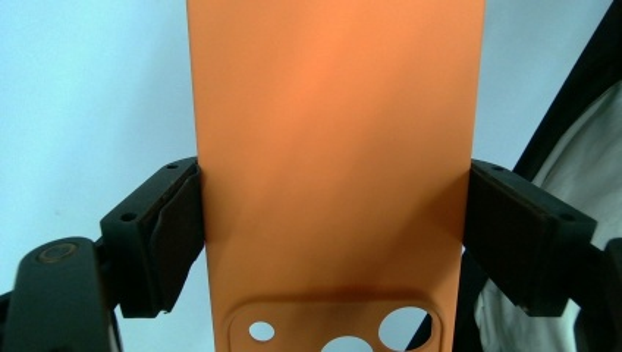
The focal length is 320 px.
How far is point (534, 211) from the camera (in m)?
0.063
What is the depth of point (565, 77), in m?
0.222
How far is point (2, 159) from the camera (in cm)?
20.0
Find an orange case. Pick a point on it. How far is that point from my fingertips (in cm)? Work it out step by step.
Where the fingertips would meet: pixel (339, 181), depth ≈ 11.2 cm
Orange case: pixel (335, 79), depth ≈ 7.6 cm
Forward = object depth − fingertip depth = 7.6 − 11.2 = -3.6 cm
Right of the fingertips ≈ -0.4 cm
Down from the fingertips ≈ -2.5 cm
Straight-line distance = √(forward² + right² + down²) = √((-3.6)² + (-0.4)² + (-2.5)²) = 4.4 cm
